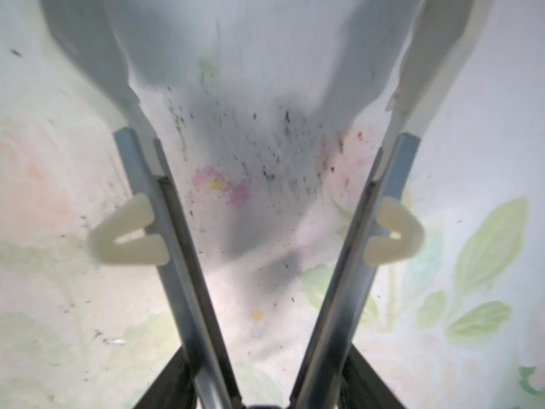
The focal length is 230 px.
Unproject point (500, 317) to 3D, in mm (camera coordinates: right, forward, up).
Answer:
(137, 141, -63)

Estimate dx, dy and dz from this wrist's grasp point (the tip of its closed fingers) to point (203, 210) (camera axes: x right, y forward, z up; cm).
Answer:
(-2.9, 1.9, 5.1)

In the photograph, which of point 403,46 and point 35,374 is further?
point 35,374

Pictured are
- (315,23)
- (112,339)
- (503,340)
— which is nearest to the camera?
(315,23)

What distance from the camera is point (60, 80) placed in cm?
9.3

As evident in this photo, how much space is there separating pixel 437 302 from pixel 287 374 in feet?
0.316

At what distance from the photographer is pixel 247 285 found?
122mm

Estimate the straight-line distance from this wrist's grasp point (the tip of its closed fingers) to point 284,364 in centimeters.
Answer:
5.9

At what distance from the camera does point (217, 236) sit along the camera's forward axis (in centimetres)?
11.4

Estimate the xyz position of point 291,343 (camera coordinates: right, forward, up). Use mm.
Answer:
(11, 133, -77)

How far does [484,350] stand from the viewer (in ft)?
0.481

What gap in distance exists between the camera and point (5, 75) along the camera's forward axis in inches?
3.58

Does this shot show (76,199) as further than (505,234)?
No

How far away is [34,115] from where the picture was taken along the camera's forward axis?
95 millimetres

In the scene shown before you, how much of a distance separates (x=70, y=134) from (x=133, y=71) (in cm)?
3.8

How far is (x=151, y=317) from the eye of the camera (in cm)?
12.2

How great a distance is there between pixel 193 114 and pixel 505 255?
0.177m

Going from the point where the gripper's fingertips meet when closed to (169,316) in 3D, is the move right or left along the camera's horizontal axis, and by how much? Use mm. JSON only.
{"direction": "left", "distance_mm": 52}

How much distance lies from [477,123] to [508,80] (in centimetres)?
1.9

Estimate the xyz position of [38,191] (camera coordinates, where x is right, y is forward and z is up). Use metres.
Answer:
(-0.108, 0.102, 0.005)

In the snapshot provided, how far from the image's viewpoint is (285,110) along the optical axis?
0.103m

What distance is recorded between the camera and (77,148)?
99 mm

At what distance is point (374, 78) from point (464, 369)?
0.176 metres

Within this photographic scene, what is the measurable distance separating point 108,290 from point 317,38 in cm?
15.0

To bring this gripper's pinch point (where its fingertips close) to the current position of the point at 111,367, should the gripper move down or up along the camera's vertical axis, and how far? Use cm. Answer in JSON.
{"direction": "down", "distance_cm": 3.5}

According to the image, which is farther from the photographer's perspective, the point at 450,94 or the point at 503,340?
the point at 503,340

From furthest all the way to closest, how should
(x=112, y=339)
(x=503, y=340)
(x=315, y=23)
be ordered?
1. (x=503, y=340)
2. (x=112, y=339)
3. (x=315, y=23)
